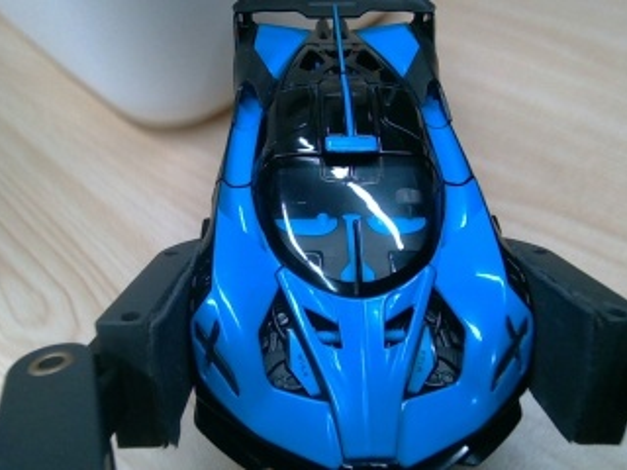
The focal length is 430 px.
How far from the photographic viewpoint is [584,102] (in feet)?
0.596

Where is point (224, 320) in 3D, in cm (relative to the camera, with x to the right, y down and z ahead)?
(-1.5, 1.4, 7.1)

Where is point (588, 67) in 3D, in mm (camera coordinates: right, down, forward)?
(127, -78, 195)

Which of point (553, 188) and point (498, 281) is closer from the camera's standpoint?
point (498, 281)

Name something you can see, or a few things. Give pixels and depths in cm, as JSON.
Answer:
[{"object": "bin", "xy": [142, 59], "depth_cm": 16.1}, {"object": "toy car", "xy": [353, 265], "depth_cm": 7.3}]

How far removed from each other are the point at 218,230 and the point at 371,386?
0.126 feet

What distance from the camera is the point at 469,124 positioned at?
0.178 meters

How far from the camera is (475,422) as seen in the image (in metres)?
0.068

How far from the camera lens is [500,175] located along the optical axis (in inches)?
6.31

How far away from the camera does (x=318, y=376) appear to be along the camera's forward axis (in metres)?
0.067

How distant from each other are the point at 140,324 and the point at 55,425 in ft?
0.053

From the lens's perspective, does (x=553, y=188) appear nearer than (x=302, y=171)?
No

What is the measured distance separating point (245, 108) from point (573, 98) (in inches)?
6.27

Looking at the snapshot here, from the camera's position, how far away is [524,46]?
0.683 ft

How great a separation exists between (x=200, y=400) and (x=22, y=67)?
9.28 inches

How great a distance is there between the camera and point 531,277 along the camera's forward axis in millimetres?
78

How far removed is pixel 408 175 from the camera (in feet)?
0.266

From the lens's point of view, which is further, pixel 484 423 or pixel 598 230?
pixel 598 230
